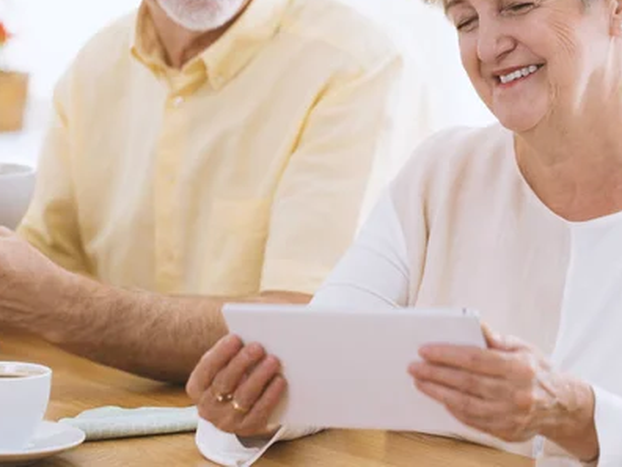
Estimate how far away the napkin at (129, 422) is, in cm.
230.0
